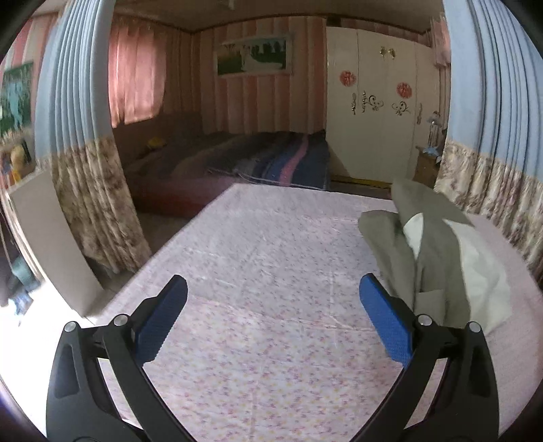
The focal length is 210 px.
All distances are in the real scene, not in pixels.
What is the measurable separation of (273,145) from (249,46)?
2001mm

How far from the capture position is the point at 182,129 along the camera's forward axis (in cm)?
296.1

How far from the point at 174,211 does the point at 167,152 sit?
30.52 inches

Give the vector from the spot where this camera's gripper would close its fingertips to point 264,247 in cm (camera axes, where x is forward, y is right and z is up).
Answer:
(28.6, -1.5, -2.4)

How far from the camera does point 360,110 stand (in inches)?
87.42

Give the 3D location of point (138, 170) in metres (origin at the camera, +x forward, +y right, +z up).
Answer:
(1.787, -1.356, 0.481)

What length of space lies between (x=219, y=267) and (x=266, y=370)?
20.7 cm

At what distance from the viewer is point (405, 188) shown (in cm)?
34.1

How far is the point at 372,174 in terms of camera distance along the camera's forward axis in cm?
257.0

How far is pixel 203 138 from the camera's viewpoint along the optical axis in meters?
2.804

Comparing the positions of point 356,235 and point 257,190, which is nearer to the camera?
point 356,235

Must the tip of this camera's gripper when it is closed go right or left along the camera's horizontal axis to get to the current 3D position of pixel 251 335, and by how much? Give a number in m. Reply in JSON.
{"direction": "left", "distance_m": 0.026}

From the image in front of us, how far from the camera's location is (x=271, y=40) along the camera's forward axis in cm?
239.8

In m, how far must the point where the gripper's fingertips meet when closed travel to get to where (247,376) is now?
0.169

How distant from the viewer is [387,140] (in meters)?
2.290

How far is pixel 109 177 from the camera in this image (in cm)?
91.2

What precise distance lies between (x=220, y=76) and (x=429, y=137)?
3.326 m

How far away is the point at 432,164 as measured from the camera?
4.815ft

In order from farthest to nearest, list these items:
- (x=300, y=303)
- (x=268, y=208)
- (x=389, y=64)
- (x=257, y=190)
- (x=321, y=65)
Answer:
(x=321, y=65) > (x=389, y=64) > (x=257, y=190) > (x=268, y=208) > (x=300, y=303)

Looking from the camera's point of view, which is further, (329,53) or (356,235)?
(329,53)

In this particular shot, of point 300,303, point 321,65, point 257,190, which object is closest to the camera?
point 300,303

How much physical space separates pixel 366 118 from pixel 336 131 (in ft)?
1.456

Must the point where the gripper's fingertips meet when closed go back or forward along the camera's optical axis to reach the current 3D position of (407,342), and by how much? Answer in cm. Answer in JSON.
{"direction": "back", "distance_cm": 7.6}

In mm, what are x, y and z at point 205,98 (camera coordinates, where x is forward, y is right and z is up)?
(3139, -1160, 2113)

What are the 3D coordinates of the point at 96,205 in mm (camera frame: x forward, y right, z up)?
(966, -1093, 81)

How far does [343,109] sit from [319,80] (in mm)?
796
